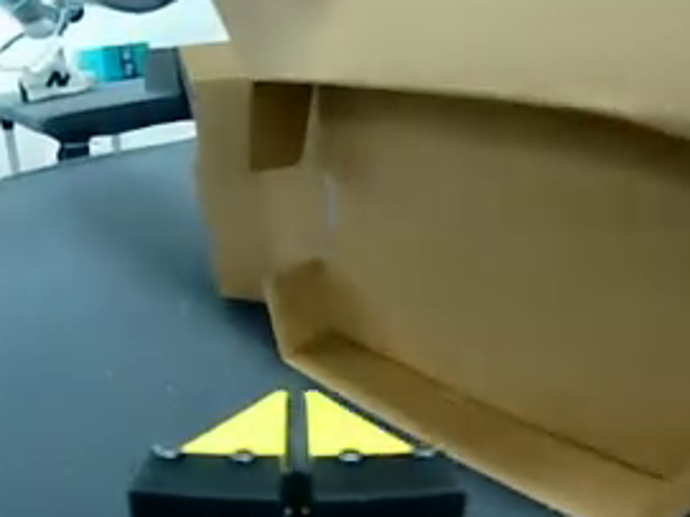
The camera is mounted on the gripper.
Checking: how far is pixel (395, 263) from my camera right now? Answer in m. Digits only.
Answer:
0.239
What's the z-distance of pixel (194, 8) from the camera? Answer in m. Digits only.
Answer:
3.126
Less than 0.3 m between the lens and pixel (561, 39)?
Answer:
Yes
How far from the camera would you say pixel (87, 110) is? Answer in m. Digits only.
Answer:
1.168
